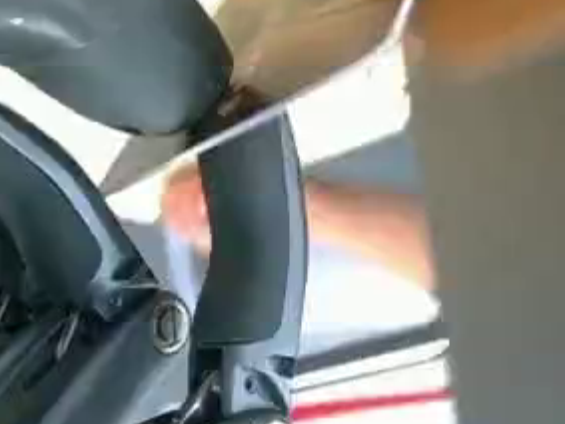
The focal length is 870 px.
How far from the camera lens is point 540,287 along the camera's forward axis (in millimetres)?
329

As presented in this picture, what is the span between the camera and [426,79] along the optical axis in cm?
38.7

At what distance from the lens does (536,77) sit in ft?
1.179

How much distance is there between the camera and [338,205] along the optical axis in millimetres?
771

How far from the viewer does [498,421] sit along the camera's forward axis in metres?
0.320

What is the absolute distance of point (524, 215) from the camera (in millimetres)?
342
